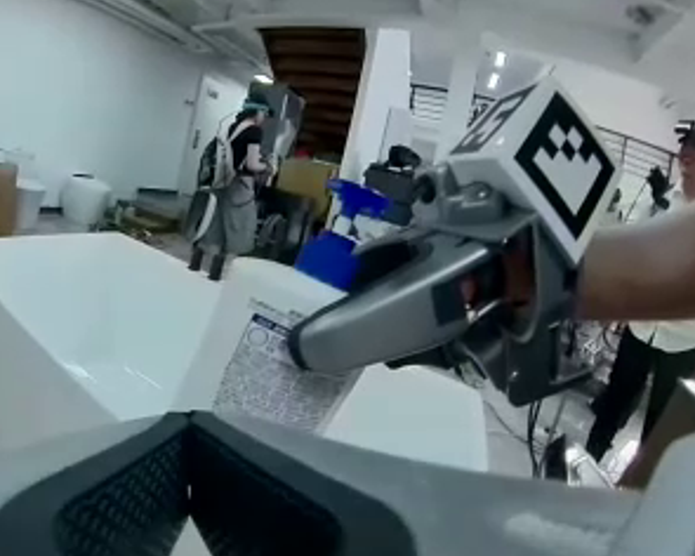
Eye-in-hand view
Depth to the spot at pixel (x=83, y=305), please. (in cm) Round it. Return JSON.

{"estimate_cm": 115}

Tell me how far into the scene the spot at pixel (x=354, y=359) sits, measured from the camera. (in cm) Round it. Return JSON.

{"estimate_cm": 16}

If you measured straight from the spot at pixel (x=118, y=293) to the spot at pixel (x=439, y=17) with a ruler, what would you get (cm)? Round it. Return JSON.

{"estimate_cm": 352}

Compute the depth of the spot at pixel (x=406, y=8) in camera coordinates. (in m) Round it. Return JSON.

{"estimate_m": 3.01}

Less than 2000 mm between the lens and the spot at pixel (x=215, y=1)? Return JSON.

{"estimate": false}

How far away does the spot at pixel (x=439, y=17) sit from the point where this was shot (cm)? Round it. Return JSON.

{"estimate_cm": 297}

